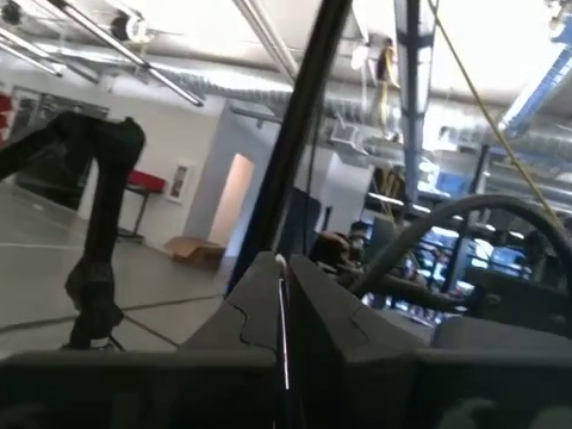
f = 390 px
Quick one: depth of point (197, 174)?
From the lens, point (197, 174) is about 544 cm away.
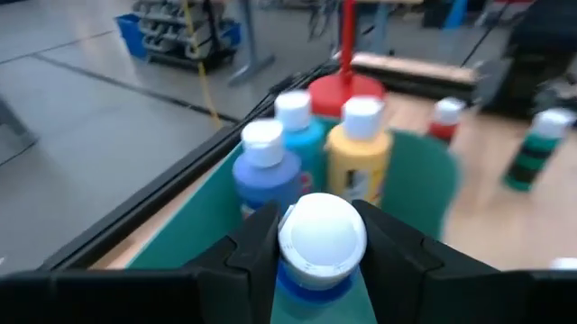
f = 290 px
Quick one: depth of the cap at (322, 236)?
From the lens, the cap at (322, 236) is about 9 cm away.
